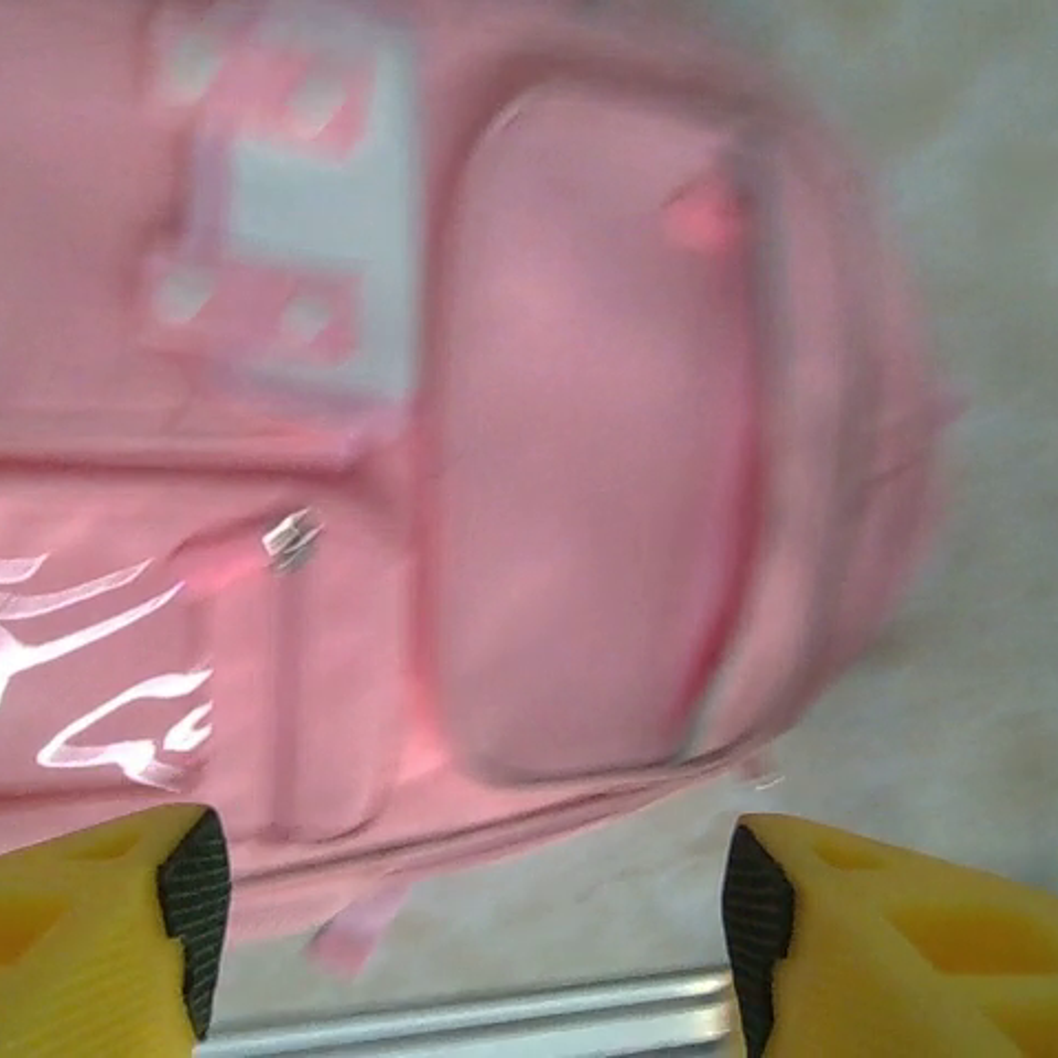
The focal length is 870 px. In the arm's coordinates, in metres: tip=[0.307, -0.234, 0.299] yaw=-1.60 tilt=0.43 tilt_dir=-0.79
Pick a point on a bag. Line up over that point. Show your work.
Bag: pixel (594, 441)
Where the gripper would land: (306, 578)
Error right in the picture ~ 0.094 m
Error up in the picture ~ 0.037 m
Picture right, in the arm's axes = (cos(yaw), sin(yaw)) = (cos(-1.60), sin(-1.60)) = (-0.029, -1.000)
Picture up, in the arm's axes = (-sin(yaw), cos(yaw)) = (1.000, -0.029)
Move = error right * picture right + error up * picture up = 0.094 * (-0.029, -1.000) + 0.037 * (1.000, -0.029) = (0.034, -0.095) m
Target = tip + move = (0.307, -0.234) + (0.034, -0.095) = (0.341, -0.329) m
Length of the move = sqrt(0.034**2 + (-0.095)**2) = 0.101 m
Already lined up (within 0.02 m)? 0.101 >= 0.02, so no
